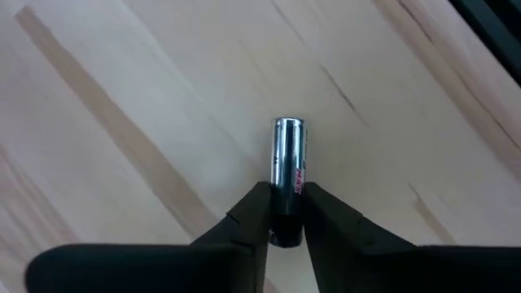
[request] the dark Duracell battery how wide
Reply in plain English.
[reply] roughly 1.2 cm
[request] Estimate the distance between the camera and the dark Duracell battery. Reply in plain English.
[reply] The depth is 9.4 cm.
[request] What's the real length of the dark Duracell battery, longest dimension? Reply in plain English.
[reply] 4.6 cm, roughly.
